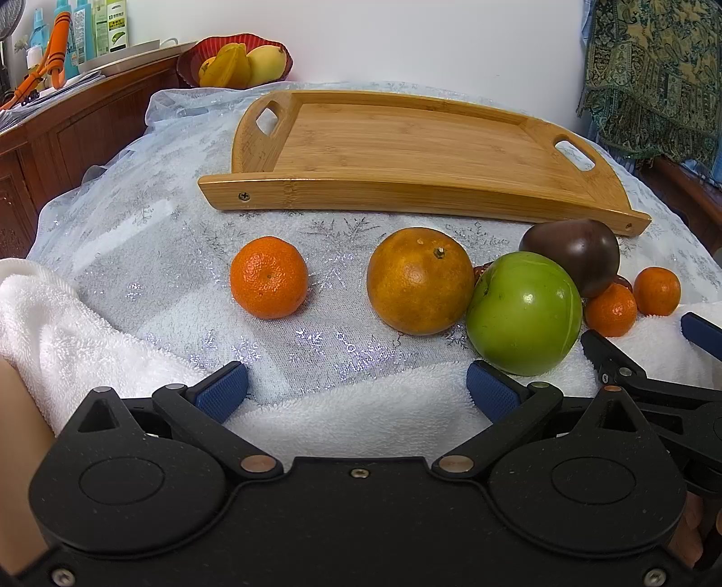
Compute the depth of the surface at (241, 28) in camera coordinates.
56 centimeters
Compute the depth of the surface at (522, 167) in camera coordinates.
30 centimeters
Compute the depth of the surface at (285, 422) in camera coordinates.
13 centimeters
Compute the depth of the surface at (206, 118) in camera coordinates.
39 centimeters
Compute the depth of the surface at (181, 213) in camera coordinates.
23 centimeters
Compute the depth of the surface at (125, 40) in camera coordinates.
43 centimeters
